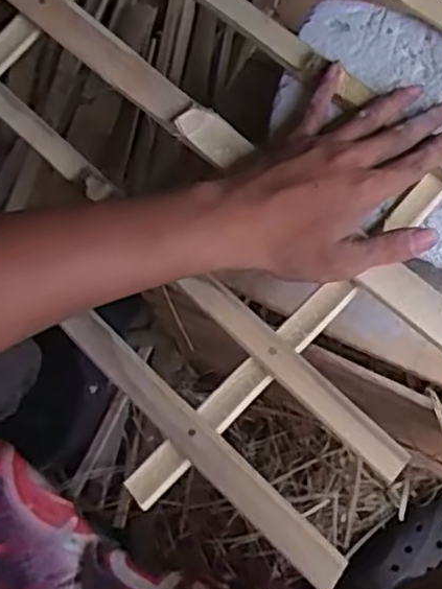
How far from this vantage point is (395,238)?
417mm

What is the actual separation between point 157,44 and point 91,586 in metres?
0.740

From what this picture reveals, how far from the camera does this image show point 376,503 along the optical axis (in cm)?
78.7

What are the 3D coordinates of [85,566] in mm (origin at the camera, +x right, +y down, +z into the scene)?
(-99, 208, 586)

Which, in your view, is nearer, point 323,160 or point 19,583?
point 323,160

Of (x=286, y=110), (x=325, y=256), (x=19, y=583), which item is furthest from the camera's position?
(x=19, y=583)

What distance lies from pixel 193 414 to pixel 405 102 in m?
0.248

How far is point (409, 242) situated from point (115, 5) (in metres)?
0.717

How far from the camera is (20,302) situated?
37.2 cm

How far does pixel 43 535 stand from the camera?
57.4 centimetres

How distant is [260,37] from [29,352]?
0.387m

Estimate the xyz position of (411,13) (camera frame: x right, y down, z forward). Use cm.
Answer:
(14.6, -21.7, 49.2)

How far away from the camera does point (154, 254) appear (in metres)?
0.393

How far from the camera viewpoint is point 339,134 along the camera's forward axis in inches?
17.31

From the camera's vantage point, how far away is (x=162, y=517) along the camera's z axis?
2.605 feet

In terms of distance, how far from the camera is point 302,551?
1.259ft

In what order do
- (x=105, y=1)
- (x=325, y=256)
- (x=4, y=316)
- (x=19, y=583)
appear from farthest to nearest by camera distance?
1. (x=105, y=1)
2. (x=19, y=583)
3. (x=325, y=256)
4. (x=4, y=316)

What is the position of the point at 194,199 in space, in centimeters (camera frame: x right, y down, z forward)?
(-1.3, -5.7, 40.4)

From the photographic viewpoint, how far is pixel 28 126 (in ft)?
1.652

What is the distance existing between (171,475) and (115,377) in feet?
0.231

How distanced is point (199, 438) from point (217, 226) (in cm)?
12.3

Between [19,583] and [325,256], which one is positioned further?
[19,583]
